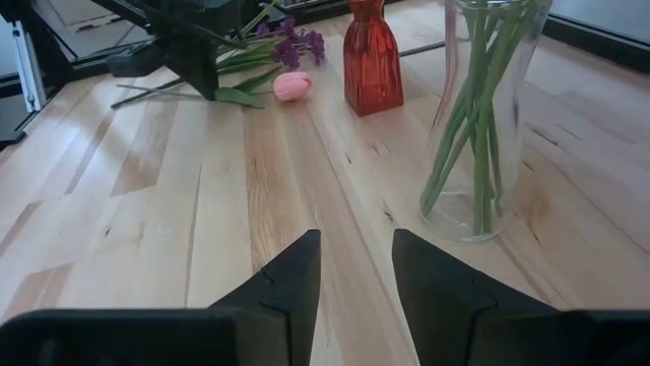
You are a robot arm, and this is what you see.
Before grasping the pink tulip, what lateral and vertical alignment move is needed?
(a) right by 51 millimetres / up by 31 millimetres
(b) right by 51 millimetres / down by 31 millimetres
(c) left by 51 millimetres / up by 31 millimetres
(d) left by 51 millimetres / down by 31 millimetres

c

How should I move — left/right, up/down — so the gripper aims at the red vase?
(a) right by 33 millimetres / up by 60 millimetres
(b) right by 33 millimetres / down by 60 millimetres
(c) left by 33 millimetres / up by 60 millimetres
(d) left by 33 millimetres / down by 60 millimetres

a

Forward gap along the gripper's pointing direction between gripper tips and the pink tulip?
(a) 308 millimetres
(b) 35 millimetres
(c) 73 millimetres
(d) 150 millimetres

a

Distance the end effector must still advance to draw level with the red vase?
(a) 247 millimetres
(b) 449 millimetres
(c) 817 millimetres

a

